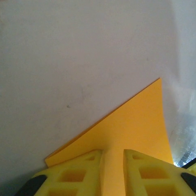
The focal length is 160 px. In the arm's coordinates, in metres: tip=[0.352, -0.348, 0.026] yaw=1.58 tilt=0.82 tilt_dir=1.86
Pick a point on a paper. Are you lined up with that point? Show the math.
Paper: at (138, 118)
Spot straight below the gripper: (106, 153)
Gap right in the image ≈ 0.031 m
Gap up in the image ≈ 0.014 m
Image right, in the arm's axes = (cos(yaw), sin(yaw)) = (cos(1.58), sin(1.58)) = (-0.009, 1.000)
Image up, in the arm's axes = (-sin(yaw), cos(yaw)) = (-1.000, -0.009)
Move = gap right * image right + gap up * image up = 0.031 * (-0.009, 1.000) + 0.014 * (-1.000, -0.009) = (-0.014, 0.031) m
Target = tip + move = (0.352, -0.348) + (-0.014, 0.031) = (0.338, -0.317) m
Distance to move = sqrt((-0.014)^2 + 0.031^2) = 0.034 m
Lined up (within 0.02 m)? 0.034 >= 0.02, so no
